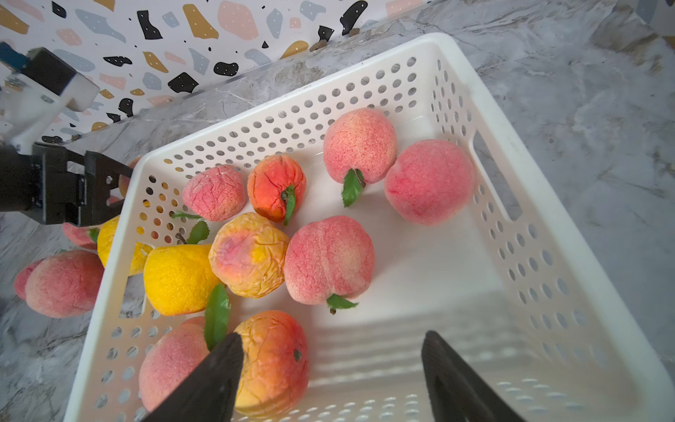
I want to know how far the pink-red peach @ <329, 267> is from the camera. I need it in cm. Just the number.
16.9
Find the distance between the basket @ <497, 277> and the camera. I need it in cm. Just the number.
19.1
Determine the vertical component, in the gripper camera image, of the green leaf @ <354, 183>'s offset from the gripper's pointing line. I need it in cm. Just the number. Positive means up.
1.0
Give the lateral move that would center the gripper on the pink peach @ <430, 180>. I need it in cm. Just the number. Positive means right.
6.8
